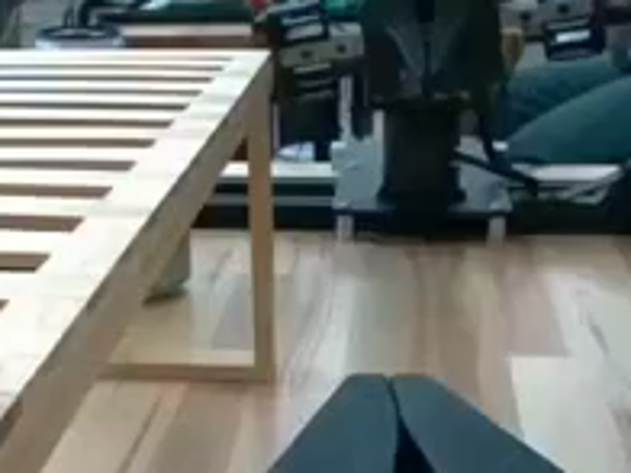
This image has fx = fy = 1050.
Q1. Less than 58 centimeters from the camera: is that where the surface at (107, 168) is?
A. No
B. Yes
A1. B

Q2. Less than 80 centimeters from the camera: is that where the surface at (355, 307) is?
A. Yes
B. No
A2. A

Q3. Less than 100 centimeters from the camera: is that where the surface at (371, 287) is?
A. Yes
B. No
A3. A

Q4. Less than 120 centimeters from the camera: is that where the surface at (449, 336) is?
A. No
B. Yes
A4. B

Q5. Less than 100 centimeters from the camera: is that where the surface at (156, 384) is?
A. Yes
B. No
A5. A

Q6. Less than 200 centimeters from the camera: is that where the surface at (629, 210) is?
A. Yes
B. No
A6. A

